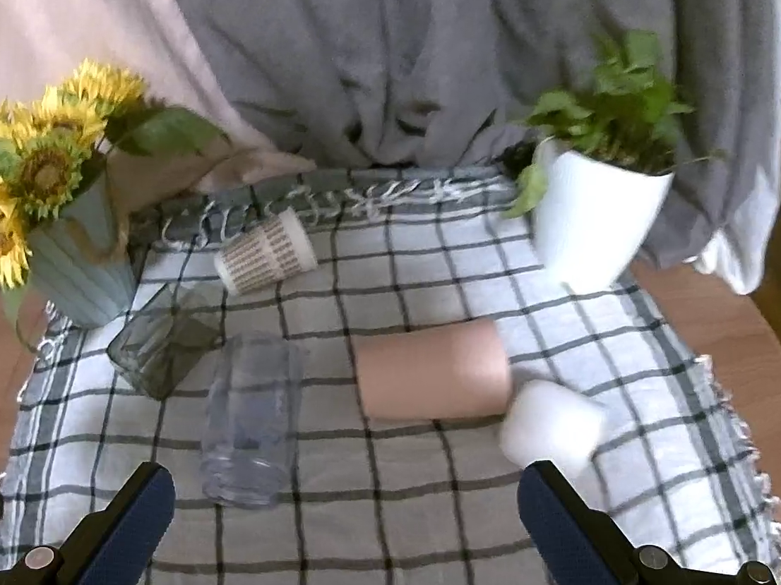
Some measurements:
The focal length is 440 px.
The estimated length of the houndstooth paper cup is 0.096 m.
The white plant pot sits 0.337 m from the camera.
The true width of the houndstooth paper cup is 0.059 m.
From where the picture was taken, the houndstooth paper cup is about 0.419 m away.
